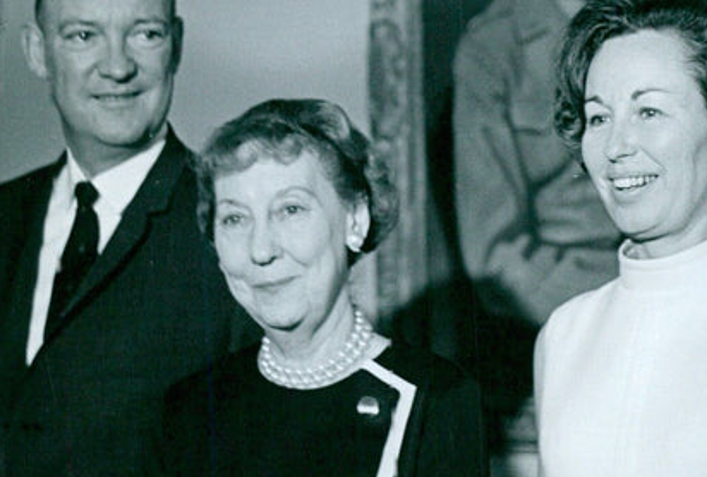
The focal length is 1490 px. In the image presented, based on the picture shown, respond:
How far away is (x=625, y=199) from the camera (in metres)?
2.63

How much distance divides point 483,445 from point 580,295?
339 mm

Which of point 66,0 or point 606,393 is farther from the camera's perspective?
point 66,0

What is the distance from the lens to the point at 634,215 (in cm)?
262

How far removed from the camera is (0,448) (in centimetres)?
309

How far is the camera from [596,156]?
2.66 meters

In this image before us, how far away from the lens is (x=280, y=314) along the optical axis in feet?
9.25

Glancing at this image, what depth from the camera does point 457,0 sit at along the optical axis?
299cm

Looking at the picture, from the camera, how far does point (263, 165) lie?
9.37ft

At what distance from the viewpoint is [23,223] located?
3154mm

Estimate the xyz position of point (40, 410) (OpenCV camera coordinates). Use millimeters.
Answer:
(-625, 344, 3052)

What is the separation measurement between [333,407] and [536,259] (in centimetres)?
50

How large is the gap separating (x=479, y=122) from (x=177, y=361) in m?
0.76

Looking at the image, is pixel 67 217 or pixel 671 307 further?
pixel 67 217

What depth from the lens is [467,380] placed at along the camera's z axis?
2.85 m

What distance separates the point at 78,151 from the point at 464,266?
0.84 metres

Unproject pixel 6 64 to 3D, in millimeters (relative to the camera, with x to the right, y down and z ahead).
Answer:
(-732, -368, 3187)

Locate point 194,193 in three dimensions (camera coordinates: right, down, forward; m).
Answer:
(-0.31, -0.09, 2.97)

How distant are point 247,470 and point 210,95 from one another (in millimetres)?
757

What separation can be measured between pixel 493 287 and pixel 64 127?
3.13 feet
